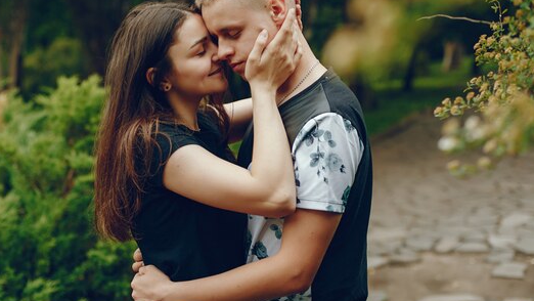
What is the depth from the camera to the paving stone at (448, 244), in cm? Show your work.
Opposite edges: (435, 244), (458, 244)
True span across the line of sight ~ 25.3 cm
Span in the image = 458 - 435 = 23 px
Focal length ~ 600 px
Distance from the camera = focal length * true span / span in the image = 600 * 25.3 / 23 = 660.0 cm
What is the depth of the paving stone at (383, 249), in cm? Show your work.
Opposite edges: (368, 246), (402, 246)
True span across the line of sight ~ 39.7 cm
Span in the image = 402 - 368 = 34 px
Distance from the camera = focal length * true span / span in the image = 600 * 39.7 / 34 = 700.6 cm
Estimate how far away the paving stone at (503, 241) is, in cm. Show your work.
Opposite edges: (487, 239), (515, 242)
True span across the line of sight ~ 32.3 cm
Span in the image = sqrt((515 - 487)**2 + (242 - 239)**2) = 28 px
Distance from the camera = focal length * true span / span in the image = 600 * 32.3 / 28 = 692.1 cm
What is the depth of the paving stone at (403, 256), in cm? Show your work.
Opposite edges: (389, 259), (418, 254)
True span across the line of sight ~ 32.5 cm
Span in the image = sqrt((418 - 389)**2 + (259 - 254)**2) = 29 px
Distance from the camera = focal length * true span / span in the image = 600 * 32.5 / 29 = 672.4 cm
